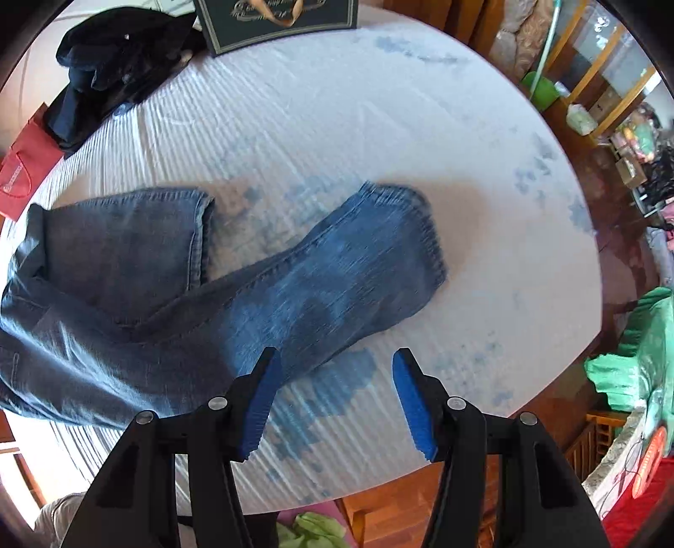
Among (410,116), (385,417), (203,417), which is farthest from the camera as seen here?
(410,116)

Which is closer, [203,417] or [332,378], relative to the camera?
[203,417]

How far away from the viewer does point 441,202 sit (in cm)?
21.8

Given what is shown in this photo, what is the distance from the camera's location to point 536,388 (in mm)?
179

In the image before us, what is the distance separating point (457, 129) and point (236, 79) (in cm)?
31.5

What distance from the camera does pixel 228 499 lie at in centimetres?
4.0

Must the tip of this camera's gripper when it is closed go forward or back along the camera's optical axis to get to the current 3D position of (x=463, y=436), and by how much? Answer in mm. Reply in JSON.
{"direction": "back", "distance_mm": 70}

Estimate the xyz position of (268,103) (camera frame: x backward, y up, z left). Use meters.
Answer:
(-0.257, 0.225, 0.082)

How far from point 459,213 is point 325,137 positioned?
154mm

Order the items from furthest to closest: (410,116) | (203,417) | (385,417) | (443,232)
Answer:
(410,116) → (443,232) → (385,417) → (203,417)

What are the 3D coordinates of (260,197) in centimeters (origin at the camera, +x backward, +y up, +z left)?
(-22.7, 8.3, 6.9)

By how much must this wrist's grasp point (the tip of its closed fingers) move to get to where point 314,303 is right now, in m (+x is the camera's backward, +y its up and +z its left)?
(-0.044, 0.025, 0.014)

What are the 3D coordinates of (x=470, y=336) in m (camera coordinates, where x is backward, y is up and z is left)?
(-0.190, -0.041, -0.111)

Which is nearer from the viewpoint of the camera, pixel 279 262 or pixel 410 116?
pixel 279 262

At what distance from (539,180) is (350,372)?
12.42 inches

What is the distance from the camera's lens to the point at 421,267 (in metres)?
0.183

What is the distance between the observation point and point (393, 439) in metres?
0.180

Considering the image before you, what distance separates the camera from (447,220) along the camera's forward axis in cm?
21.4

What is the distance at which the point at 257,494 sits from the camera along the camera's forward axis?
17.1 centimetres

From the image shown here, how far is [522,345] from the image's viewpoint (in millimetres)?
187

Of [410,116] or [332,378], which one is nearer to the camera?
[332,378]

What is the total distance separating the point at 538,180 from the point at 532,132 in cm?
10.8

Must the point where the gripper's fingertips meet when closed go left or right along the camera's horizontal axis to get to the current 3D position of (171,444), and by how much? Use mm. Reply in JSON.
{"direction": "left", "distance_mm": 52}

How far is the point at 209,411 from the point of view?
0.226 ft

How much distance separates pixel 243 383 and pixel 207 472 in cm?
4.1

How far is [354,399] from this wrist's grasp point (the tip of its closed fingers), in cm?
7.8

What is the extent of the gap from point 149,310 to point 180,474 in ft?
0.535
